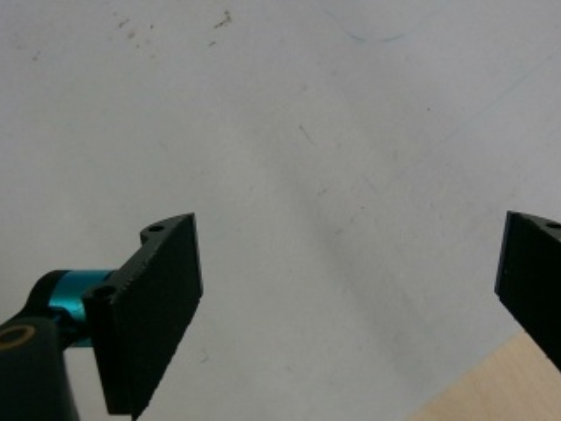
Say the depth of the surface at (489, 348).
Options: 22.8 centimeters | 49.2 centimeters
22.8 centimeters
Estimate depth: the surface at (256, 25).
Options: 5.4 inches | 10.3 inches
10.3 inches
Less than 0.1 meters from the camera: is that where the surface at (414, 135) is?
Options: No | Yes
No
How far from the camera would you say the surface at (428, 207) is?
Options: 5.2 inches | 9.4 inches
9.4 inches
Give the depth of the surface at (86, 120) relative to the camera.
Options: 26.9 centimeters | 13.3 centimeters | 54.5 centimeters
26.9 centimeters
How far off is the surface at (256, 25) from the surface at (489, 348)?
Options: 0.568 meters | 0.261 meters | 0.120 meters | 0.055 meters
0.261 meters
